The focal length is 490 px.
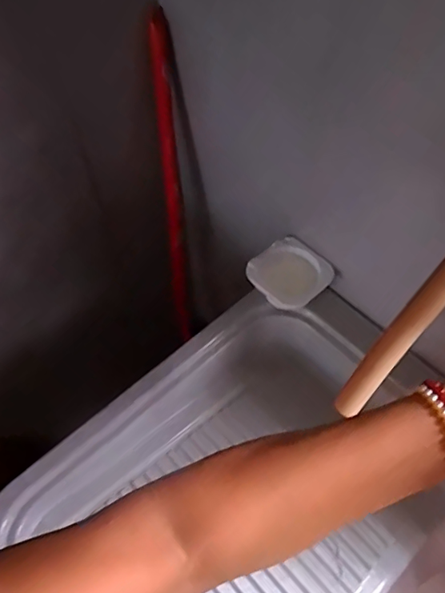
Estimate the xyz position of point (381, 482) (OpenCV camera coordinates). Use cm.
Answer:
(9.2, 10.8, 28.6)

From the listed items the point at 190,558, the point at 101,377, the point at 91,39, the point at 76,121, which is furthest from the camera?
the point at 101,377

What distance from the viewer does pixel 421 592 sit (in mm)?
648

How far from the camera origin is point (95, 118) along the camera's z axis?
2.395 feet

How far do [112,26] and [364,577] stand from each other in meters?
0.739

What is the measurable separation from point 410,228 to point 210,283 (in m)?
0.347

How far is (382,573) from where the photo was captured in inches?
23.12

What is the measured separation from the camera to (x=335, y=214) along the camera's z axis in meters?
0.725

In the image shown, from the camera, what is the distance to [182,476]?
28.1cm

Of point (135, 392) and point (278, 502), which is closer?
point (278, 502)

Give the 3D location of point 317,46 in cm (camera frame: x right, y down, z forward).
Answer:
(11.5, -30.2, 59.3)

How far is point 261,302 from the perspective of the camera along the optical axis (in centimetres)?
68.7

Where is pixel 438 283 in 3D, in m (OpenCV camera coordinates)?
(0.179, -0.011, 0.406)

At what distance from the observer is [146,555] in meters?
0.247

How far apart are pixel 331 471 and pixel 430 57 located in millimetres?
525

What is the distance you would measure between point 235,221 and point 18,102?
350 mm

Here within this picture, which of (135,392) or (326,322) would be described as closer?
(135,392)

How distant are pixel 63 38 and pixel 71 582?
0.576 m

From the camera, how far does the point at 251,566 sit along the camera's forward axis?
0.901ft

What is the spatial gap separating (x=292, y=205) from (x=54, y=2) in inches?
15.32

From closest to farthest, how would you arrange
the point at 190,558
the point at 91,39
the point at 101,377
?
the point at 190,558
the point at 91,39
the point at 101,377

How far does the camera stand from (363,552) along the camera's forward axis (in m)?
0.596

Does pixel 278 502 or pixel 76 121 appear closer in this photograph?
pixel 278 502
